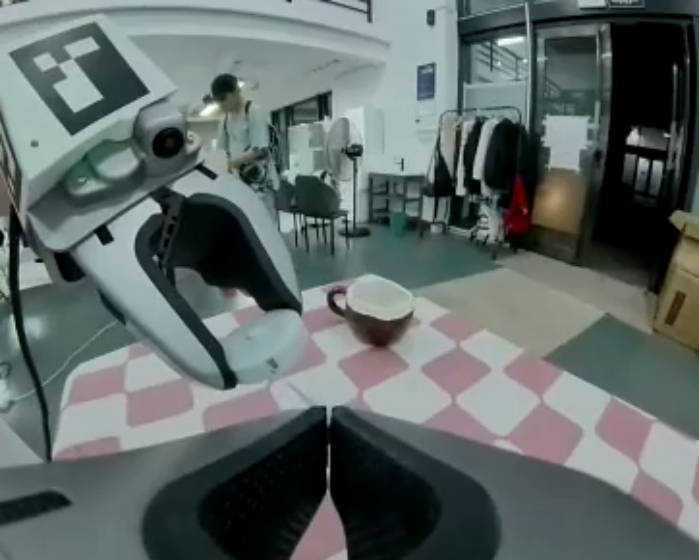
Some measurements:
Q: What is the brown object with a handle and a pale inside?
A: It is a cup.
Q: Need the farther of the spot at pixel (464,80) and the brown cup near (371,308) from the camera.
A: I think the spot at pixel (464,80).
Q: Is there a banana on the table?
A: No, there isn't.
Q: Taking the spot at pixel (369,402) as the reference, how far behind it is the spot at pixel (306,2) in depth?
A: Looks like 8.0ft.
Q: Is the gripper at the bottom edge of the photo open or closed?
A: Closed, with its tips together.
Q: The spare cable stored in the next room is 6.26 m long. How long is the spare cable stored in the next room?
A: The spare cable is 6.26 m long.
